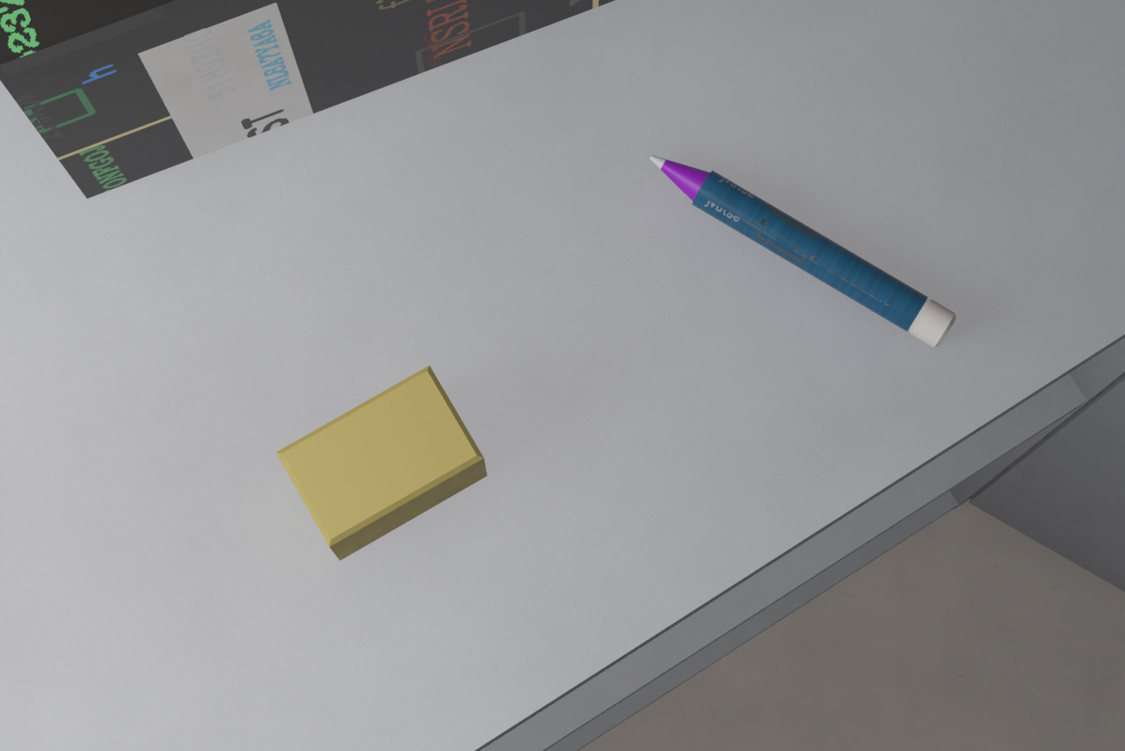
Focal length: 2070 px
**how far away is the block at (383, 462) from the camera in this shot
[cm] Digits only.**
52.1

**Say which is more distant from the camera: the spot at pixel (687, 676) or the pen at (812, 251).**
spot at pixel (687, 676)

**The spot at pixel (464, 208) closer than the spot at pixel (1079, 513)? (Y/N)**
Y

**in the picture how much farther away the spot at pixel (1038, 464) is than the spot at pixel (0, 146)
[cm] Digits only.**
40.2

